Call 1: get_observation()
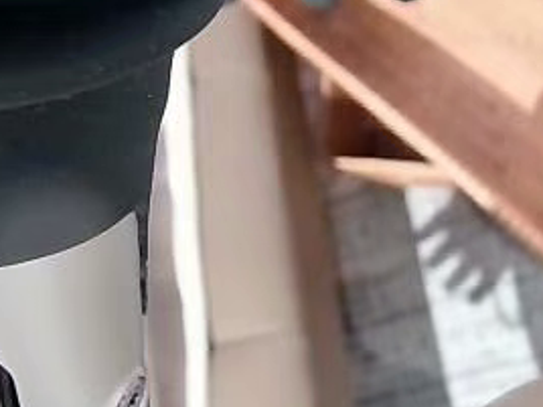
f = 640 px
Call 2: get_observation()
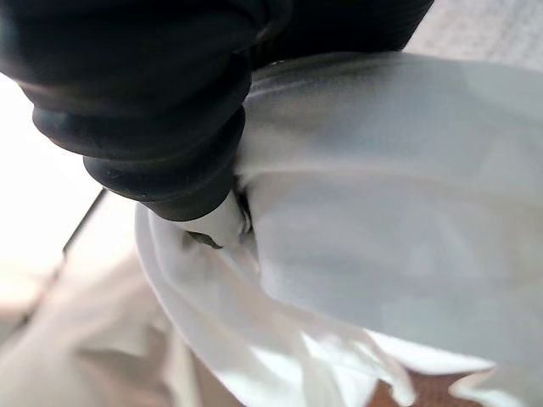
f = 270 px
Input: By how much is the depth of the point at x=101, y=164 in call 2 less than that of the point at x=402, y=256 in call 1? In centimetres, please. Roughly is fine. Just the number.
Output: 60
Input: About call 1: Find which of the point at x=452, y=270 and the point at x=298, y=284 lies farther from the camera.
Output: point at x=452, y=270
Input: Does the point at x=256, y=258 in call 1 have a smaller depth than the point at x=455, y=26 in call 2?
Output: Yes
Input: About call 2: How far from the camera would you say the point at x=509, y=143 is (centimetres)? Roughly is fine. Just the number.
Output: 8
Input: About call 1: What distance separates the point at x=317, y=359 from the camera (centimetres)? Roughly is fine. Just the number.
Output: 50
